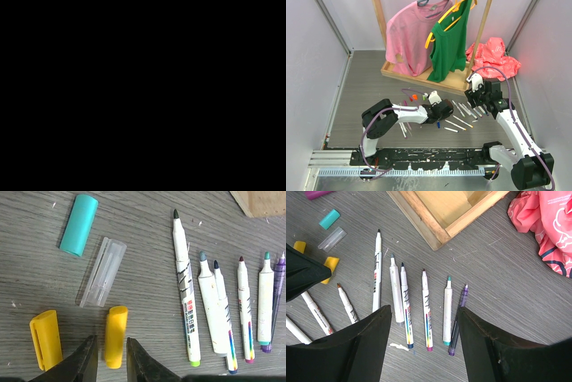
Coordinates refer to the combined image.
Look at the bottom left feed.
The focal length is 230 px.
In gripper-forward terms, how far away is the teal cap located at x=78, y=224 from the tips? I need it in millimetres. A rough figure will do. Spell it out.
=> twenty-nine millimetres
For alignment with the teal cap located at x=78, y=224, would you move the gripper left or right?
=> left
You're trying to reach the clip located at x=45, y=340. Move left or right?
=> left
How far apart are the fingertips and the yellow pen cap located at x=115, y=333? I need it in millimetres. A rough figure will do. Spell it out.
=> nine millimetres
